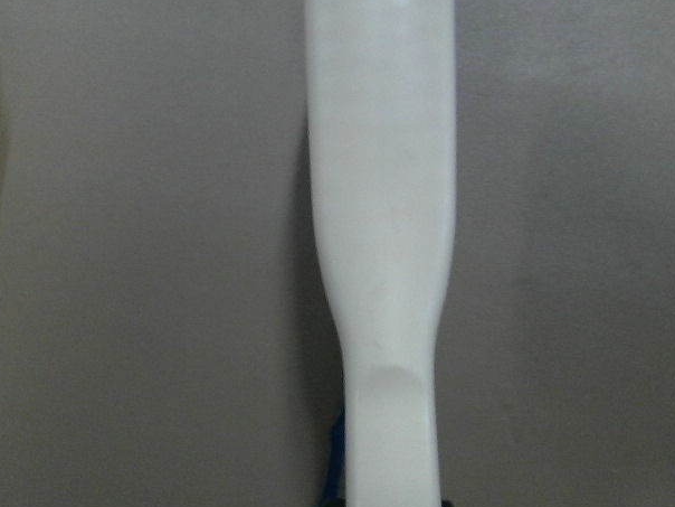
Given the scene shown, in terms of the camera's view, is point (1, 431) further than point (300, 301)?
Yes

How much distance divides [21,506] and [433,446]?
25.9 cm

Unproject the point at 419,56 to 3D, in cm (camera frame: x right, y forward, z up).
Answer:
(2.2, 13.9, 5.3)

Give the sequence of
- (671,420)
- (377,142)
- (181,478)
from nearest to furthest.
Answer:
1. (377,142)
2. (671,420)
3. (181,478)

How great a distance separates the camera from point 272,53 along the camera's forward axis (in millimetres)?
264

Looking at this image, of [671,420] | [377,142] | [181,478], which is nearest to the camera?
[377,142]

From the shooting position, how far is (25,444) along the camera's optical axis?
0.28 meters

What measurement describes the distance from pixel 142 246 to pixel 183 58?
10.1 cm

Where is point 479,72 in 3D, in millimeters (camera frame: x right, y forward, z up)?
(68, 246, 86)

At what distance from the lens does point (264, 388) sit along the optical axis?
10.20 inches

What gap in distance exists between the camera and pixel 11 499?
11.09 inches

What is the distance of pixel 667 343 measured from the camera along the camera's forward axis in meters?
0.23

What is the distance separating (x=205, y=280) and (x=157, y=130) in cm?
8.4

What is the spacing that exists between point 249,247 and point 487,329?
0.403 feet

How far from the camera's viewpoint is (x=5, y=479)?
0.28 m

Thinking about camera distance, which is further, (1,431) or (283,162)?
(1,431)

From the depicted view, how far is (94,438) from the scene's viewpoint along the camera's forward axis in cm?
27.4

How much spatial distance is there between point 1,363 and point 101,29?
0.19m

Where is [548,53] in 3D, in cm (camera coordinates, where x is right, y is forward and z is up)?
(9.9, 24.1, 9.4)

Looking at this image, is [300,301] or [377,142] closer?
[377,142]

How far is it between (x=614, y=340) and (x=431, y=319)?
138 millimetres

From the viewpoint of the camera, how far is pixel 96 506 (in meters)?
0.27

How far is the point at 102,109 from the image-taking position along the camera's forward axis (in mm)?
280
